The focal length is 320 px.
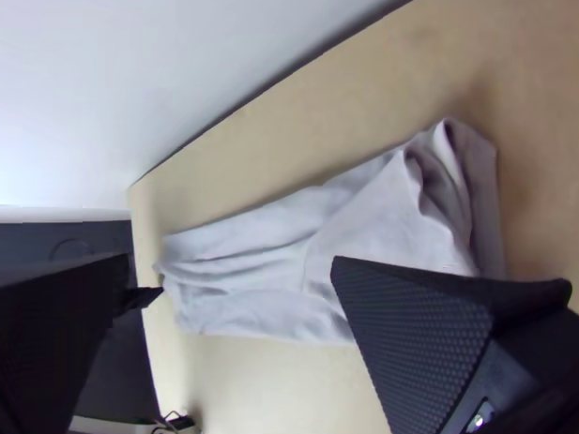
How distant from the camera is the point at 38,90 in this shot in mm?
302

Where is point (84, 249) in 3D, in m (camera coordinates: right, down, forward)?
(-1.173, 0.222, 1.603)

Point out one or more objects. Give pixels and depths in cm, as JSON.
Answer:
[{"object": "t-shirt", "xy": [384, 211], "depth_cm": 30.4}]

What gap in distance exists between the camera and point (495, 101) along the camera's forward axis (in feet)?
0.703

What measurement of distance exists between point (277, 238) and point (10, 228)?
1.764 meters

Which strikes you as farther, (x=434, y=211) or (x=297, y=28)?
(x=297, y=28)

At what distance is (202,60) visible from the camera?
0.359 meters

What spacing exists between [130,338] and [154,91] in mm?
1702

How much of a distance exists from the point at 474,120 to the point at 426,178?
0.068 meters

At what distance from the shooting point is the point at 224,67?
1.269 feet

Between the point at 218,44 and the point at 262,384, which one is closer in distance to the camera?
the point at 218,44

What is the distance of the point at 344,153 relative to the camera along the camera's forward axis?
13.23 inches

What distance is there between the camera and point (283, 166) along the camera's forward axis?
0.405 meters

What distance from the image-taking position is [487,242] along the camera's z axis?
0.234 meters

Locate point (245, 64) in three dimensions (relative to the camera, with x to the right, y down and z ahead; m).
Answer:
(-0.053, -0.201, 0.388)

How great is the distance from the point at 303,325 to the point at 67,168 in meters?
0.629

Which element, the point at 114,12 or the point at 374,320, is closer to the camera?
the point at 374,320

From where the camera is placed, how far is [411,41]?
0.851ft
